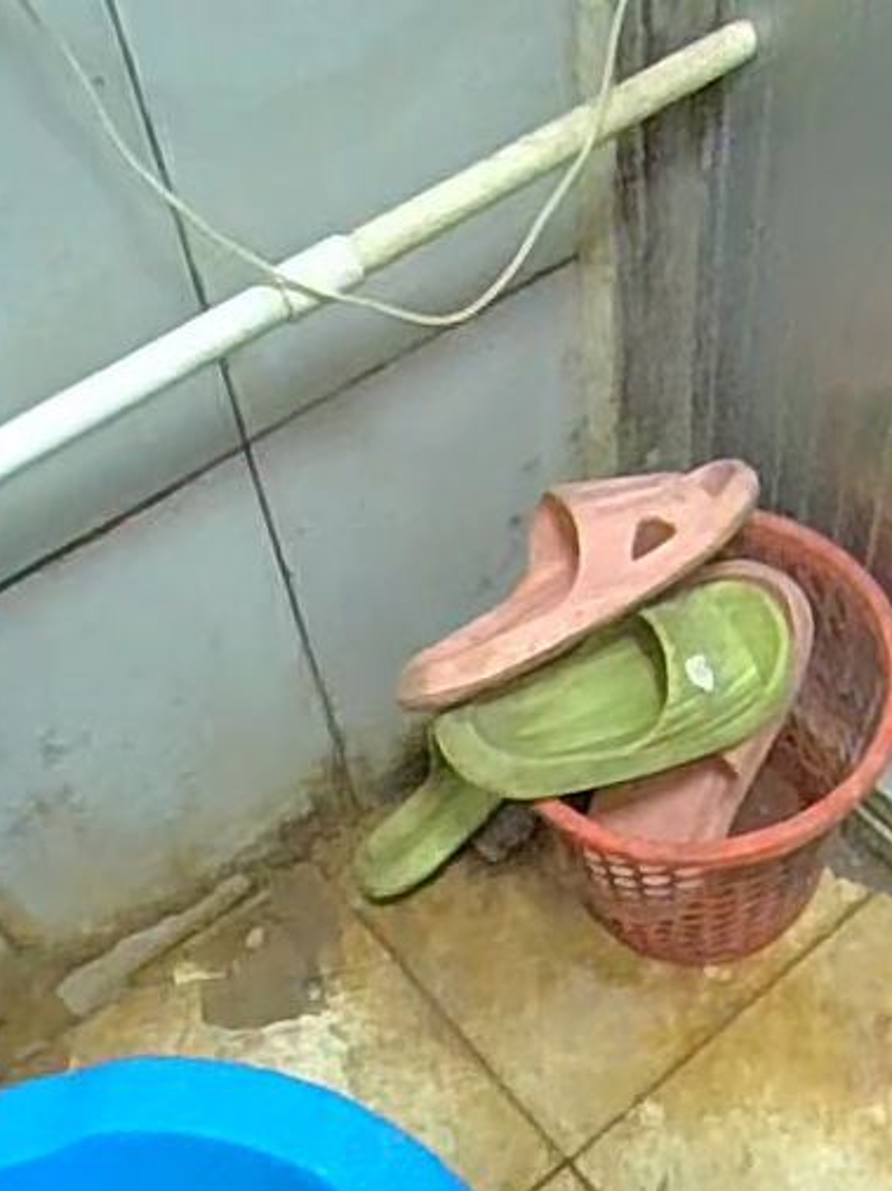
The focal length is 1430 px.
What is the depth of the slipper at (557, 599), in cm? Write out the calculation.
Opposite edges: (398, 688), (756, 472)
Real size parallel to the image plane ~ 23.8 cm
Apparent size = sqrt((756 - 398)**2 + (688 - 472)**2) = 418 px
Depth = focal length * real size / apparent size = 1430 * 23.8 / 418 = 81.4 cm
